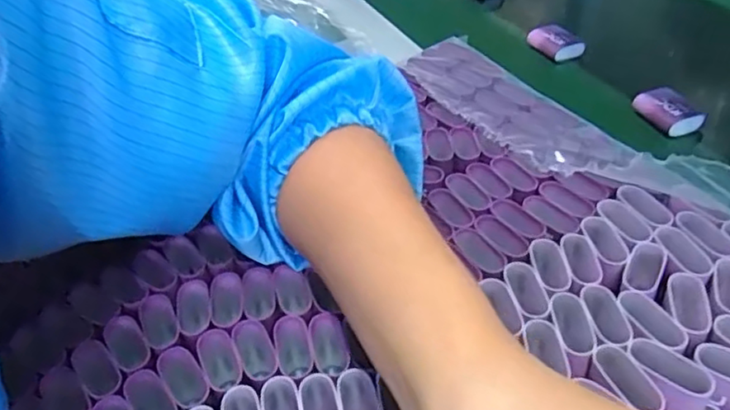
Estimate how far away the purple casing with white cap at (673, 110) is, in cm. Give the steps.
Opposite edges: (642, 91), (695, 134)
Real span ≈ 5.0 cm
Span in the image = √((695 − 642)² + (134 − 91)²) = 68 px
Focal length ≈ 630 px
Depth = focal length × real span ÷ span in the image = 630 × 5.0 ÷ 68 = 46.3 cm
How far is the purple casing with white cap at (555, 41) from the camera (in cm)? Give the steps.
Opposite edges: (532, 29), (579, 58)
Real span ≈ 5.0 cm
Span in the image = √((579 − 532)² + (58 − 29)²) = 55 px
Depth = focal length × real span ÷ span in the image = 630 × 5.0 ÷ 55 = 57.3 cm
